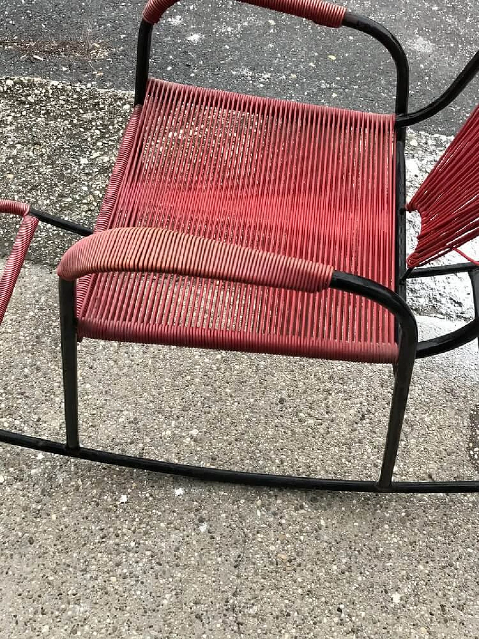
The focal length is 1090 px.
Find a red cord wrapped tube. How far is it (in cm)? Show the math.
Position in the image: (189, 259)
Edge pixels: (70, 248), (330, 273)
Size in the image = √((330 - 70)² + (273 - 248)²) = 261 px
Physical size ≈ 34.4 cm
Depth = focal length · physical size / size in the image = 1090 · 34.4 / 261 = 143.7 cm
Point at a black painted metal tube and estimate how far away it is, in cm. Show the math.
Position in the image: (69, 362)
Edge pixels: (64, 280), (73, 449)
Size in the image = √((73 - 64)² + (449 - 280)²) = 169 px
Physical size ≈ 24.7 cm
Depth = focal length · physical size / size in the image = 1090 · 24.7 / 169 = 159.3 cm
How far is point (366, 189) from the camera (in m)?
1.814
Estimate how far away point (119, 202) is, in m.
1.763
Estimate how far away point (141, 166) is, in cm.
181.7
